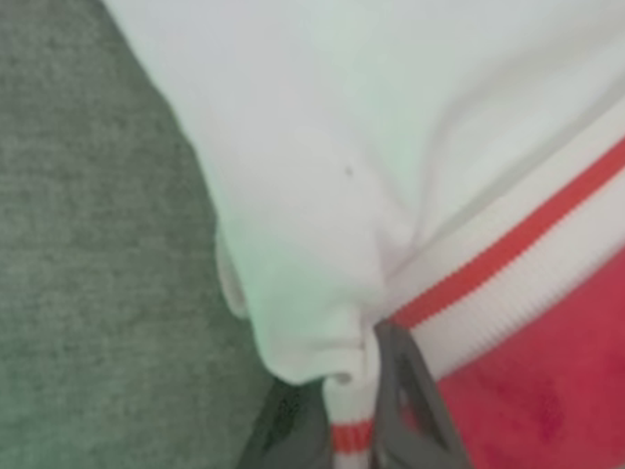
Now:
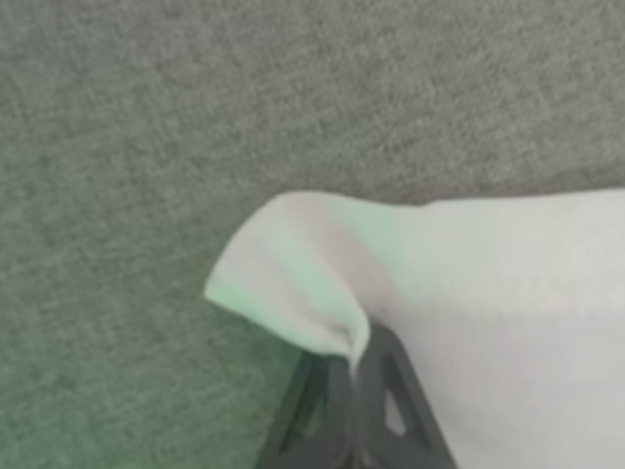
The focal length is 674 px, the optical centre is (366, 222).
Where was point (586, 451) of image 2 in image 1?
out of view
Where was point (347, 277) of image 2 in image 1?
moved
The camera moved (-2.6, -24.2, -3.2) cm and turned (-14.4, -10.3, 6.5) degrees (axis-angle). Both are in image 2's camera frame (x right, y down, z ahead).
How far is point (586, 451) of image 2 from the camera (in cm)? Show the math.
In image 1: out of view, so can't triangulate
Depth ~ 10.3 cm
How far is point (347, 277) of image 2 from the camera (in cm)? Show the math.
In image 1: it moved, so can't triangulate
Depth ~ 9.9 cm
